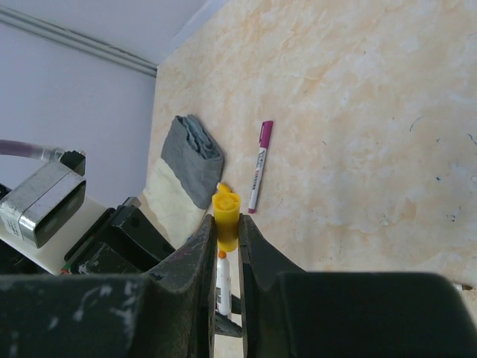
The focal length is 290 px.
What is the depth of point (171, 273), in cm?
7.7
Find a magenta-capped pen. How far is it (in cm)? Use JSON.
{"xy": [265, 133], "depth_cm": 43.3}
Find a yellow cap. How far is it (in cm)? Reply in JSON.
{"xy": [226, 203], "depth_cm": 12.9}
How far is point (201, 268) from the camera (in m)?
0.081
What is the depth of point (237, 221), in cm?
13.4
